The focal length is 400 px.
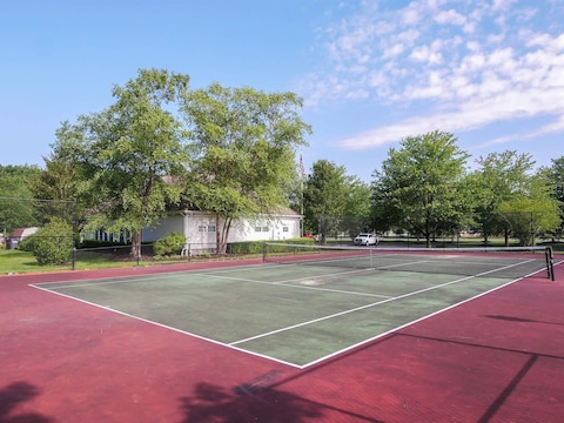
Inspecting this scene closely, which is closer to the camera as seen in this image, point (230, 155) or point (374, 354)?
point (374, 354)

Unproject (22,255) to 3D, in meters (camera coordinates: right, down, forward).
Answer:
(-20.08, 3.41, 30.02)

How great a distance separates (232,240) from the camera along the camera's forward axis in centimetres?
3582

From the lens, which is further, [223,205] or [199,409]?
[223,205]

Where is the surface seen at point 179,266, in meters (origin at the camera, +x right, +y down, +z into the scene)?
(-6.00, 3.17, 23.09)

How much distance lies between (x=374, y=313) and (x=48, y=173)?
34.3 metres

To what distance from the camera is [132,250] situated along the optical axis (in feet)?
93.1

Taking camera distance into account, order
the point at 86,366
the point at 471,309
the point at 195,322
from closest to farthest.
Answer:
the point at 86,366
the point at 195,322
the point at 471,309

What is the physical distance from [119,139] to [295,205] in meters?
31.7

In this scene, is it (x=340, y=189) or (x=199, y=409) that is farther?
(x=340, y=189)

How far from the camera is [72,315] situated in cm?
964

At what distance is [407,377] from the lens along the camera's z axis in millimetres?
5841

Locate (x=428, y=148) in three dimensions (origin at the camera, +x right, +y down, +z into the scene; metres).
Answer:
(14.95, -6.47, 42.42)

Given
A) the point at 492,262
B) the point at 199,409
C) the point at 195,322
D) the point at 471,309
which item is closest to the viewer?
the point at 199,409

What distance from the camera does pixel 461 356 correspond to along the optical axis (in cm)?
679

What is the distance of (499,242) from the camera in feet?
164

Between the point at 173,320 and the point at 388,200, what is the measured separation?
122ft

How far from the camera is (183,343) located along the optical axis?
7.37m

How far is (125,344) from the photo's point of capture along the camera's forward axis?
7237 millimetres

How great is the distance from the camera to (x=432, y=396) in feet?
17.1

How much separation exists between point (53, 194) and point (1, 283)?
22.3 meters

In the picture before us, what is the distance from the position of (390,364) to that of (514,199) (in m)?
46.7

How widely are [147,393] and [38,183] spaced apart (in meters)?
37.1
